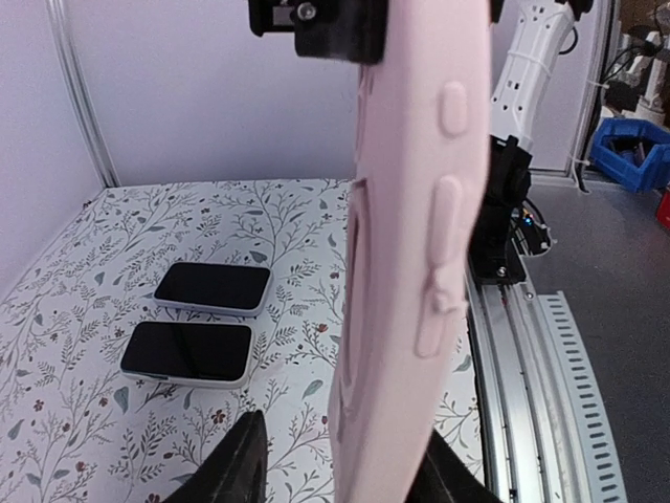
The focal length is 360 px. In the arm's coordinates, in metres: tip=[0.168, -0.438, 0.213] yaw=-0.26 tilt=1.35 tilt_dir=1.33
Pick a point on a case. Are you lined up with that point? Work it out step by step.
Case: pixel (409, 209)
Spot straight below the gripper: below the image
Gap right in the image ≈ 0.015 m
Gap up in the image ≈ -0.003 m
Image right, in the arm's axes = (cos(yaw), sin(yaw)) = (cos(-0.26), sin(-0.26)) = (0.966, -0.257)
Image up, in the arm's axes = (-sin(yaw), cos(yaw)) = (0.257, 0.966)
Move = gap right × image right + gap up × image up = 0.015 × (0.966, -0.257) + (-0.003) × (0.257, 0.966) = (0.014, -0.007) m
New position = tip + move = (0.168, -0.438) + (0.014, -0.007) = (0.182, -0.445) m
Distance to move = √(0.014² + (-0.007)²) = 0.016 m
Lined up (within 0.02 m)? 0.016 < 0.02, so yes
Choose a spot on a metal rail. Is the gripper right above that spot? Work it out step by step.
Metal rail: pixel (534, 377)
Spot straight below the gripper: below the image
Gap right in the image ≈ 0.188 m
Gap up in the image ≈ 0.115 m
Image right, in the arm's axes = (cos(yaw), sin(yaw)) = (cos(-0.26), sin(-0.26)) = (0.966, -0.257)
Image up, in the arm's axes = (-sin(yaw), cos(yaw)) = (0.257, 0.966)
Move = gap right × image right + gap up × image up = 0.188 × (0.966, -0.257) + 0.115 × (0.257, 0.966) = (0.211, 0.063) m
New position = tip + move = (0.168, -0.438) + (0.211, 0.063) = (0.379, -0.375) m
Distance to move = √(0.211² + 0.063²) = 0.220 m
Lined up (within 0.02 m)? 0.220 ≥ 0.02, so no
